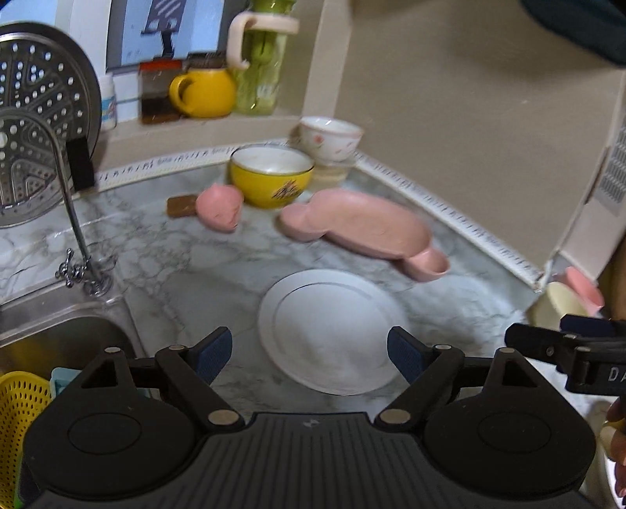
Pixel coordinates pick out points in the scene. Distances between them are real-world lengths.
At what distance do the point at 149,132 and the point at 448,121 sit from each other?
443mm

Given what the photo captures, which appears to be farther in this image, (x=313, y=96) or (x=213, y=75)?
(x=313, y=96)

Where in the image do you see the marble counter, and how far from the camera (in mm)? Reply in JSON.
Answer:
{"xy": [188, 270], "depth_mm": 318}

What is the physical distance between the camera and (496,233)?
1.222 feet

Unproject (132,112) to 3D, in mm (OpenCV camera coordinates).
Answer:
(-293, -244, 373)

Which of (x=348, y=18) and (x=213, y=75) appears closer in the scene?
(x=213, y=75)

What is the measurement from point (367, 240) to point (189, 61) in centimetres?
39.6

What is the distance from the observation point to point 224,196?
0.402m

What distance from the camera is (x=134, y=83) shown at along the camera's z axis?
13.67 inches

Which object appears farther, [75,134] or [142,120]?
[142,120]

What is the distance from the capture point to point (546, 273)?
33.9cm

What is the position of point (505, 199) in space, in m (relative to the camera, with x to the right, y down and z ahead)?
(0.280, -0.087, 0.344)

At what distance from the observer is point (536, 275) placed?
0.333m

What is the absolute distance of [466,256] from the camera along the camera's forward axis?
40.9 centimetres

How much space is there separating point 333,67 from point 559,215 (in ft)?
1.518

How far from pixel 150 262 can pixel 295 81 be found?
42.0cm

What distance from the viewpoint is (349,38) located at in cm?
44.0

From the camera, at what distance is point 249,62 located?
1.331ft
